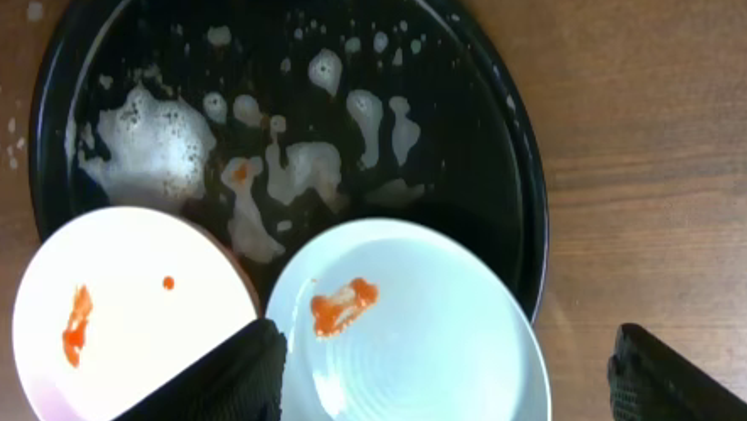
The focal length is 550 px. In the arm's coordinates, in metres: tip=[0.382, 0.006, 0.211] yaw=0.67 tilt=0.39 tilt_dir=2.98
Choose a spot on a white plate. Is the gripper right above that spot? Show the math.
White plate: at (426, 381)
Where the gripper would land: (551, 159)
Offset right in the image ≈ -0.069 m
Offset up in the image ≈ -0.138 m
Image right, in the arm's axes = (cos(yaw), sin(yaw)) = (cos(0.67), sin(0.67)) = (0.784, 0.621)
Image up, in the arm's axes = (-sin(yaw), cos(yaw)) = (-0.621, 0.784)
Move = offset right · image right + offset up · image up = -0.069 · (0.784, 0.621) + (-0.138) · (-0.621, 0.784) = (0.032, -0.151) m
New position = tip + move = (0.382, 0.006) + (0.032, -0.151) = (0.414, -0.145) m
Length of the move = √(0.032² + (-0.151)²) = 0.154 m
Lined up (within 0.02 m)? 0.154 ≥ 0.02, so no
